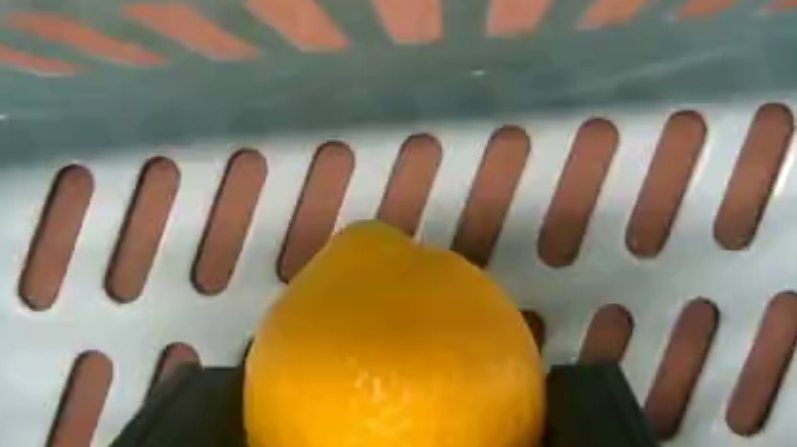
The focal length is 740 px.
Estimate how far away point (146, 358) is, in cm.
18.6
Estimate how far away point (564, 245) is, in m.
0.184
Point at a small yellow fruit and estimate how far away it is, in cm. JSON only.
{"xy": [394, 400], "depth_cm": 11.3}
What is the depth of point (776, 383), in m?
0.184
